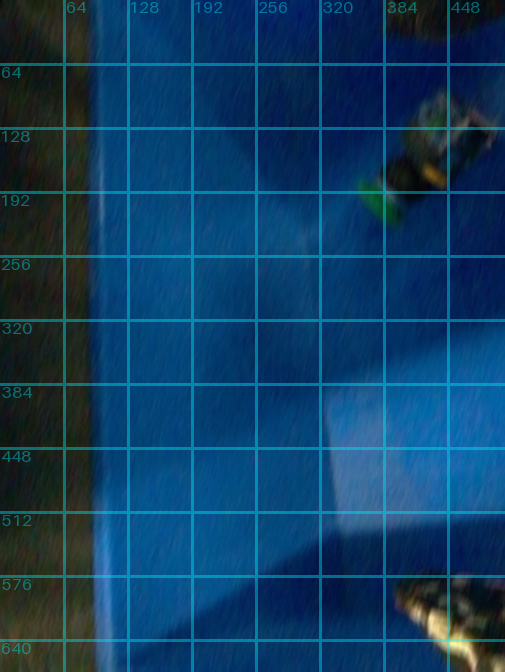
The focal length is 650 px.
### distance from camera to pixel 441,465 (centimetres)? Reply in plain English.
From where the picture was taken, pixel 441,465 is about 36.5 centimeters away.

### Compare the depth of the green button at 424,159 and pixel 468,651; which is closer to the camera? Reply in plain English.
The green button at 424,159 and pixel 468,651 differ in depth, and the closer of them is pixel 468,651.

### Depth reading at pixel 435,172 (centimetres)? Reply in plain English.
In camera coordinates, pixel 435,172 has a depth of 37.2 centimeters.

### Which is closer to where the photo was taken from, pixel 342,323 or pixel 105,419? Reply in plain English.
Between pixel 342,323 and pixel 105,419, the one that comes first in depth is pixel 105,419.

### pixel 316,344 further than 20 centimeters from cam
Yes.

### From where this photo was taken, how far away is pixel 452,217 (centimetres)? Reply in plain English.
The range from the camera to pixel 452,217 is 38.5 centimeters.

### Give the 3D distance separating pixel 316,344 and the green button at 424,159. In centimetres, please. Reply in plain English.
Between pixel 316,344 and the green button at 424,159, the distance is 14.7 centimeters.

